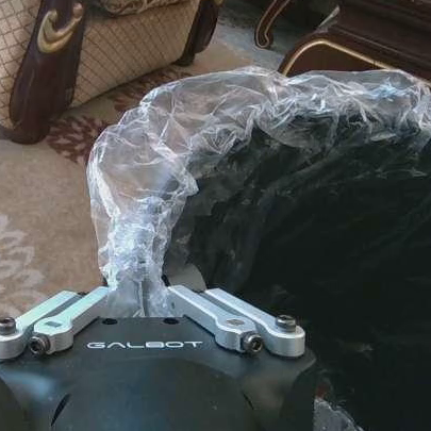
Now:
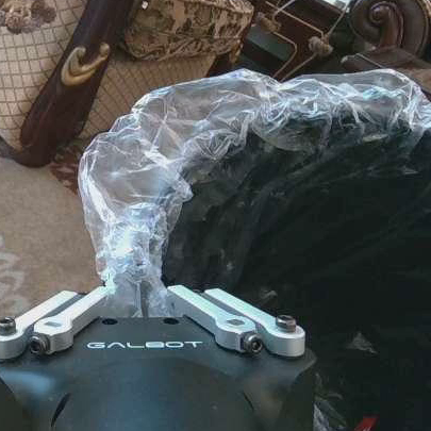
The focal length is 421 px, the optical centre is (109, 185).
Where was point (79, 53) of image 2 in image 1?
[51, 18]
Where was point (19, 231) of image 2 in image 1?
[24, 207]
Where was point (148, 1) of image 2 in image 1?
out of view
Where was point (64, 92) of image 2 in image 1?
[44, 60]
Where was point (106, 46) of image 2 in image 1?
[79, 5]
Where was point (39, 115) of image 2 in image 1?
[24, 89]
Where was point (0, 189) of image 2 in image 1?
out of view
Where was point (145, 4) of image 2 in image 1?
out of view
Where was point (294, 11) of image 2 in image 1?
out of view
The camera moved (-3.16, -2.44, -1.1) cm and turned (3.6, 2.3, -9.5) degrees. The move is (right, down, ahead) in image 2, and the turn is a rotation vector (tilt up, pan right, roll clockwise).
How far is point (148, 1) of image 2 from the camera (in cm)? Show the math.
In image 1: out of view, so can't triangulate
Estimated depth ≈ 84.2 cm
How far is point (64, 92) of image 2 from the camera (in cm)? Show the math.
In image 1: (44, 60)
Lens distortion: small
With the camera's turn undone = (44, 60) rotated by (-3.6, -2.3, 9.5) degrees = (47, 77)
Shift in x = 47 − 64 = -17 px
Pixels from centre = 47 − 109 = -62 px
Depth = (focal length × move right − pixels from centre × move ahead) / shift = (421 × (-3.16) − (-62) × (-1.1)) / (-17) = (-1330.36 − 68.2) / (-17) = -1398.56 / (-17) = 82.3 cm
